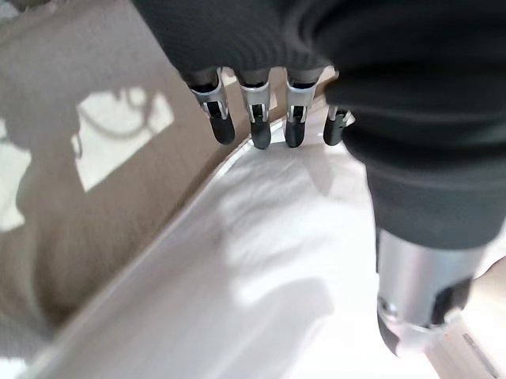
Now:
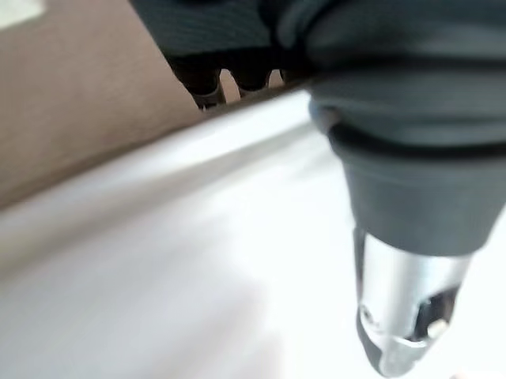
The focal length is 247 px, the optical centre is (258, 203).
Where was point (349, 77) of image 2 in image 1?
on the gripper
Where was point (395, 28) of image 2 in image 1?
on the gripper
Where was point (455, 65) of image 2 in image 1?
on the gripper
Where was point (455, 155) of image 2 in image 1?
on the gripper
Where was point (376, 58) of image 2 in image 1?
on the gripper
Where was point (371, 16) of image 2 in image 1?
on the gripper
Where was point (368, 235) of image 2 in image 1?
on the gripper
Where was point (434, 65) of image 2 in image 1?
on the gripper
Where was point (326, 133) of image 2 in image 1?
on the gripper
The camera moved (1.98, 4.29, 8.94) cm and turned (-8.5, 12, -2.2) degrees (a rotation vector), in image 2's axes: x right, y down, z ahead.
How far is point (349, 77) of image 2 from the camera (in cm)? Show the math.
Same point in image 1: it moves with the camera, so can't triangulate
Depth ≈ 5.8 cm
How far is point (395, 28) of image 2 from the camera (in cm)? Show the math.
Same point in image 1: it moves with the camera, so can't triangulate
Depth ≈ 4.7 cm
